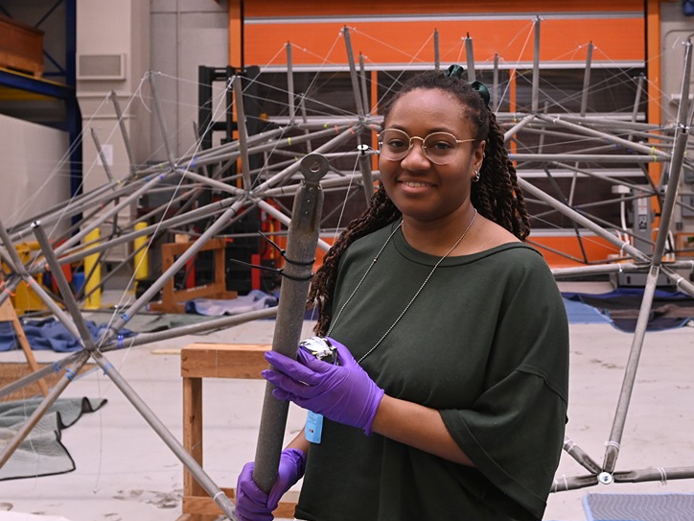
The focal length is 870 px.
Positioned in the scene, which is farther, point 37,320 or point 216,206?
point 37,320

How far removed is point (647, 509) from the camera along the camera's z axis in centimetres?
371

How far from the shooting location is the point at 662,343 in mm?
7464

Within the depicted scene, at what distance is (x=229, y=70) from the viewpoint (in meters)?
9.97

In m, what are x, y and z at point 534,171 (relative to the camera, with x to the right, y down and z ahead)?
(2.48, -1.18, 11.37)

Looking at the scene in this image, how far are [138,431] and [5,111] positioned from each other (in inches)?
367

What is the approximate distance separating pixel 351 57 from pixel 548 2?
291 inches

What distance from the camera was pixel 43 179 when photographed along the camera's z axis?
11.8 metres

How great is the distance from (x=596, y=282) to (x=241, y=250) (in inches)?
189

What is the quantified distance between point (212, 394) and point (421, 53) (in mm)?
7094

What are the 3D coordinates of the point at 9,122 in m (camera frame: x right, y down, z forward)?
(-4.04, -1.66, 10.88)

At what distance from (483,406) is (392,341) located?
7.9 inches

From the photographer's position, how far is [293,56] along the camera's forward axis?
1221 centimetres

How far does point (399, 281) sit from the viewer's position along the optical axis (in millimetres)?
1559

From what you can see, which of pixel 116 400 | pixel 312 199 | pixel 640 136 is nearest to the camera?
pixel 312 199

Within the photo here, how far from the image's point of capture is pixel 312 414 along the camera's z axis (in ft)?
5.19

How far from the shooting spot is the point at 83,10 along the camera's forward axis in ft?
39.5

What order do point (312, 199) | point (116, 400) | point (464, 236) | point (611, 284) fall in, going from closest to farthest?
1. point (312, 199)
2. point (464, 236)
3. point (116, 400)
4. point (611, 284)

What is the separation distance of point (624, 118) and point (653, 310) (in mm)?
3022

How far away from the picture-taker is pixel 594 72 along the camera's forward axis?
11.6 meters

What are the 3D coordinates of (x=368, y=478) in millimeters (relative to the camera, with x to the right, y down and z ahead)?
(38, 375, 1522)

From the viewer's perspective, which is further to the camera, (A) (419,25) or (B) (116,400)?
(A) (419,25)

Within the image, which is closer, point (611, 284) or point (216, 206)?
point (216, 206)
